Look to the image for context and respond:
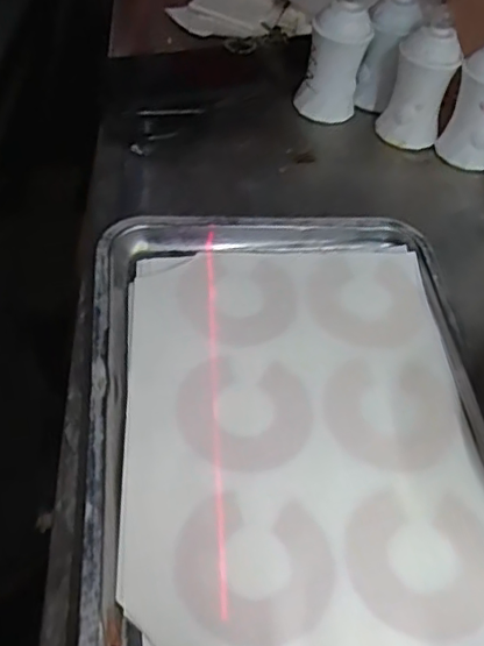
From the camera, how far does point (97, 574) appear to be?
1.135ft

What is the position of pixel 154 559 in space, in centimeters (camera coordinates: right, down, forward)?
(-4.7, 12.5, 35.7)

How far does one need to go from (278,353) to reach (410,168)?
0.28 meters

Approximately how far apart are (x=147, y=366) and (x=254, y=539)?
129mm

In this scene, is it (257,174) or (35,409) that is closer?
(257,174)

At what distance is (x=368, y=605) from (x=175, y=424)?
0.15 m

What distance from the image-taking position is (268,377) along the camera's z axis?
1.487 feet

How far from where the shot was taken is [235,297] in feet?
1.63

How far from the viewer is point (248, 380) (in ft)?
1.48

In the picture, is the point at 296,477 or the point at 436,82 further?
the point at 436,82

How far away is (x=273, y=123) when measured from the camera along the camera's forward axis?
65.2 centimetres

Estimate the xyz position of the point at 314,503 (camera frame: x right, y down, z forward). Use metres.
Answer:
(0.043, 0.106, 0.395)

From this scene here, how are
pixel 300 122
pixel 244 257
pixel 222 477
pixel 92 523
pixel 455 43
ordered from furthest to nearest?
pixel 300 122, pixel 455 43, pixel 244 257, pixel 222 477, pixel 92 523

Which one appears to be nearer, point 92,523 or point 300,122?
point 92,523

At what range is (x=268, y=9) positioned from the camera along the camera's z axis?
80.1cm

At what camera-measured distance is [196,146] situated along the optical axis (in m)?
0.61

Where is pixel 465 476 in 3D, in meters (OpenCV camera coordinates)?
(0.136, 0.094, 0.412)

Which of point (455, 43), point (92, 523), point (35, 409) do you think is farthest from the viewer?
point (35, 409)

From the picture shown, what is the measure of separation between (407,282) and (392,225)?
0.05 meters

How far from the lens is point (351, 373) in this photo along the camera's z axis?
1.506 feet

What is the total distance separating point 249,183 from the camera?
589 millimetres

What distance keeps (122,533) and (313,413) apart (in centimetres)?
14.5

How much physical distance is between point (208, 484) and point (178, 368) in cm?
8.4
